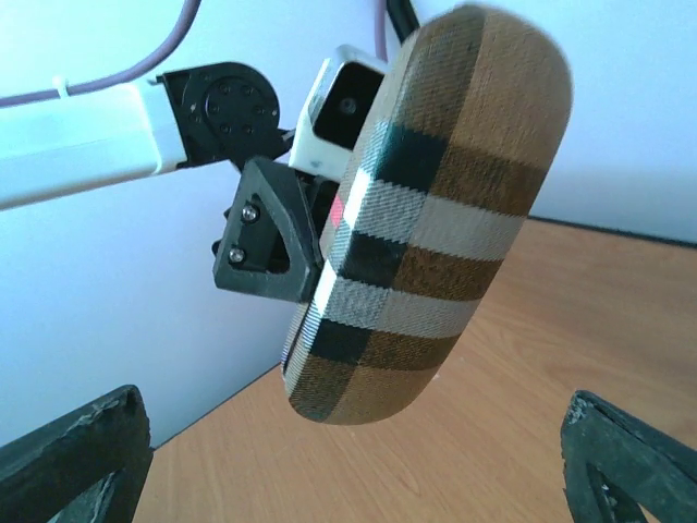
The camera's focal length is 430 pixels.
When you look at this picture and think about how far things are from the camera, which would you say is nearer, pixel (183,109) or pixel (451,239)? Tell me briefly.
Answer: Weighing pixel (183,109) against pixel (451,239) for camera distance, the nearer is pixel (451,239).
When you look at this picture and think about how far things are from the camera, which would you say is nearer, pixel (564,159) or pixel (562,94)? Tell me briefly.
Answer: Weighing pixel (564,159) against pixel (562,94) for camera distance, the nearer is pixel (562,94).
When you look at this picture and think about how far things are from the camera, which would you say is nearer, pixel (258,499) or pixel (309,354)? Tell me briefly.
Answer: Weighing pixel (258,499) against pixel (309,354) for camera distance, the nearer is pixel (309,354).
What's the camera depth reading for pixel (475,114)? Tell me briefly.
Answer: In camera coordinates, pixel (475,114) has a depth of 12.2 centimetres.
